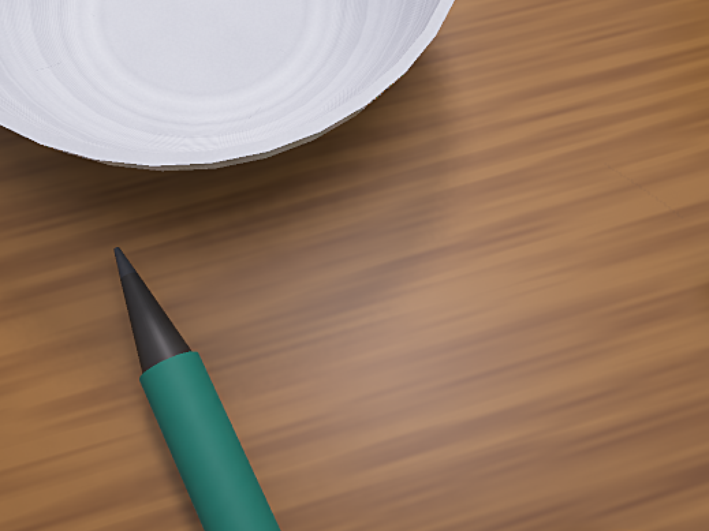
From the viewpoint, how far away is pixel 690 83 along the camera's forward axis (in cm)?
21.1

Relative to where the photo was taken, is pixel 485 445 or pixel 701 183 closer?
pixel 485 445

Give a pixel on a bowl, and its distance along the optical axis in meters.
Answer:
(172, 36), 0.202 meters

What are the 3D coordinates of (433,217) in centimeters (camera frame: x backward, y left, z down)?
(-19.3, -2.2, -1.3)

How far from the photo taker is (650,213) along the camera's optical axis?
197 mm

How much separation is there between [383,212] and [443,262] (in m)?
0.022

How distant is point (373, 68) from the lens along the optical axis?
181mm

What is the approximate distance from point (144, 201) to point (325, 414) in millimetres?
77

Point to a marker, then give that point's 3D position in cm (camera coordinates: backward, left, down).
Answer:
[205, 445], at (-15.5, 3.4, 4.1)

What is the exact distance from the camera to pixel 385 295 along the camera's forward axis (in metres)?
0.185

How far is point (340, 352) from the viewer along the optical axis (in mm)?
179

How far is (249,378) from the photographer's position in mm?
176

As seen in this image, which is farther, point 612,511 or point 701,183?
point 701,183

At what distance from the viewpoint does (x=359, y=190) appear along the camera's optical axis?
194mm

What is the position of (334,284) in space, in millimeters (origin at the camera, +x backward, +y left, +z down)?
(-185, 6, 5)

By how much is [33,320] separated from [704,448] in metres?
0.176

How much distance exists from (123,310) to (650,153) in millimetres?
156

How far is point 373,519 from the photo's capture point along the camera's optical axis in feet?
0.547
